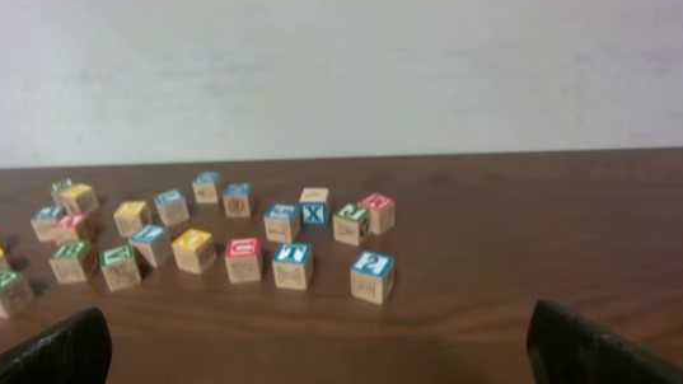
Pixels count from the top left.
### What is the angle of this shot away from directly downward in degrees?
61

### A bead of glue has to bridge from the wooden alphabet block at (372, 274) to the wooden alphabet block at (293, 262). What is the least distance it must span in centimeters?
4

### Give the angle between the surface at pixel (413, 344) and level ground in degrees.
0

